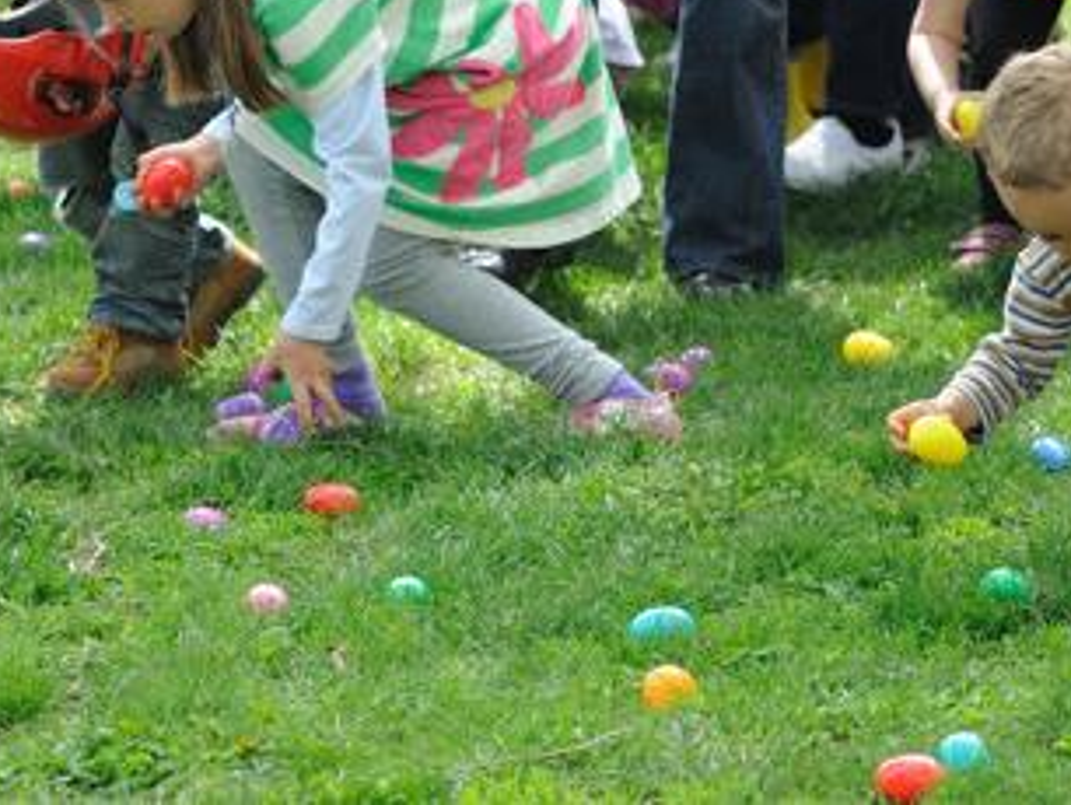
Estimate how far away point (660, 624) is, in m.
7.646
